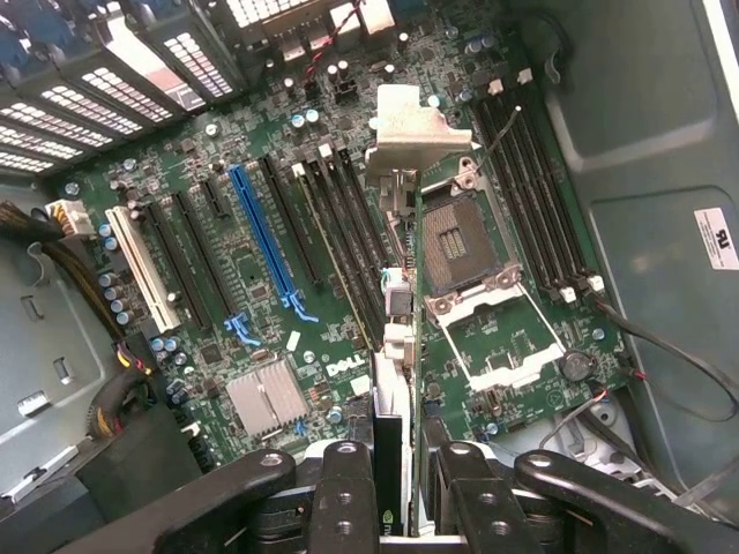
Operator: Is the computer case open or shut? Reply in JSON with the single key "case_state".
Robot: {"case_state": "open"}
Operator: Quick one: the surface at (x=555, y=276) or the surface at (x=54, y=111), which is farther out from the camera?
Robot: surface at (x=555, y=276)
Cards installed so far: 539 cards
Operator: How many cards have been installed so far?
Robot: So far, 539 cards have been installed.
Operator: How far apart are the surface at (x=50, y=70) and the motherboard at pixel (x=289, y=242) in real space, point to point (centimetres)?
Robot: 15.4
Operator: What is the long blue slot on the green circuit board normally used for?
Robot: It is normally used for plugging in an expansion card, such as a graphics card.
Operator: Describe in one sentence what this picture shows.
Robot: A dark gripper holds an upright circuit card with a metal bracket above a green Dell motherboard inside a desktop computer.
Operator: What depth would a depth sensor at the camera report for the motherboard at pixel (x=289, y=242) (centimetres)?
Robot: 30.5
